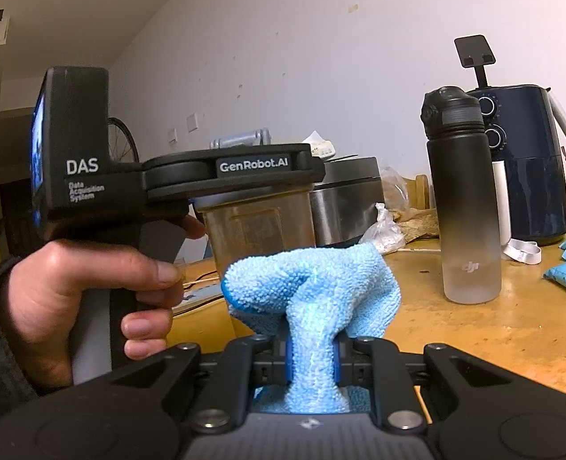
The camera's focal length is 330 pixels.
pixel (x=111, y=58) depth from viewpoint = 2.31 metres
viewer distance to pixel (x=220, y=30) = 1.48 metres
camera distance difference pixel (x=80, y=55) vs pixel (x=90, y=19) = 0.37 metres
viewer distance to pixel (x=95, y=98) = 0.13 metres
depth reading for pixel (x=522, y=269) = 0.38 metres
estimated depth of pixel (x=363, y=124) = 1.10 metres
